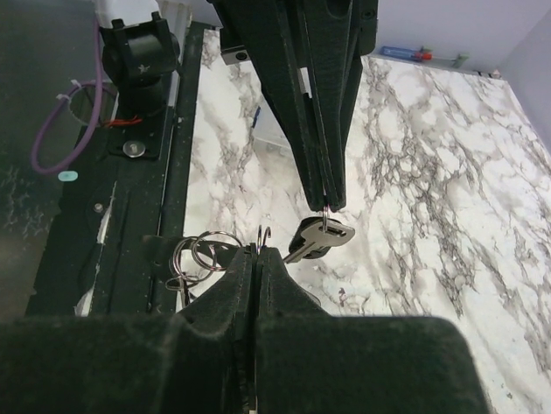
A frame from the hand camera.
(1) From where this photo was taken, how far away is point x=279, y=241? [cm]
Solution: 46.7 centimeters.
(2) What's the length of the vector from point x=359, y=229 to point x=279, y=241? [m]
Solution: 0.125 meters.
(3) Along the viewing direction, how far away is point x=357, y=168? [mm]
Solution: 564 millimeters.
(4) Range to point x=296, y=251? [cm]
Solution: 18.5 centimeters.
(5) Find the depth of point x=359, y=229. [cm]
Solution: 50.4 centimeters.
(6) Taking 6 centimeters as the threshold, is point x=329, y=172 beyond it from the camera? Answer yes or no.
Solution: Yes.
